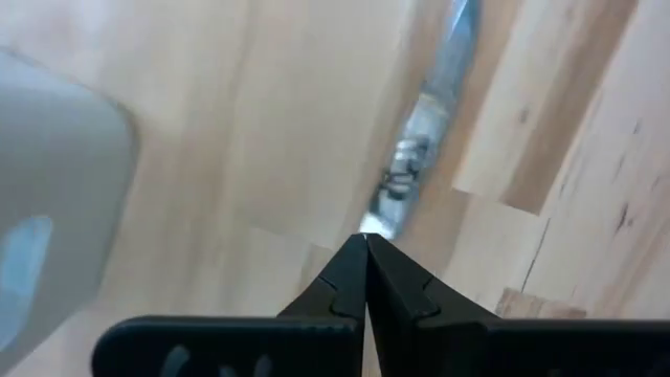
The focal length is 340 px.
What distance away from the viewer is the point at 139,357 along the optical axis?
3.5 cm

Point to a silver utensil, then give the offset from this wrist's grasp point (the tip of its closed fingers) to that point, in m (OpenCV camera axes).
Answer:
(419,157), offset (0.028, -0.035, 0.049)

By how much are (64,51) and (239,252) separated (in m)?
0.12

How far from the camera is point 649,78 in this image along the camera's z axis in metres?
0.14

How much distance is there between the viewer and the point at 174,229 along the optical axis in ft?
0.57

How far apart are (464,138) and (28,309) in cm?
20.1

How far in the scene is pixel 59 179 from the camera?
4.97 inches

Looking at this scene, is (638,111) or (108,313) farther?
(108,313)

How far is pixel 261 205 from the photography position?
0.552ft

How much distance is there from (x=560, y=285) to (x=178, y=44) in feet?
0.71

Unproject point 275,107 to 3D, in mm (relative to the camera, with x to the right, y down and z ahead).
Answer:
(-28, -39, 157)

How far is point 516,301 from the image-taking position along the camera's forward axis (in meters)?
0.17

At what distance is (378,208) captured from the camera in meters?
0.17

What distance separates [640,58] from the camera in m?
0.14

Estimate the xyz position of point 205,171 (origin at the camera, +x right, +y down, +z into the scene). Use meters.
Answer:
(-0.065, -0.010, 0.166)

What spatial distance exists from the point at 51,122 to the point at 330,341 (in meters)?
0.14

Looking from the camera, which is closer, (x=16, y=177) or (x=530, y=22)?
(x=16, y=177)
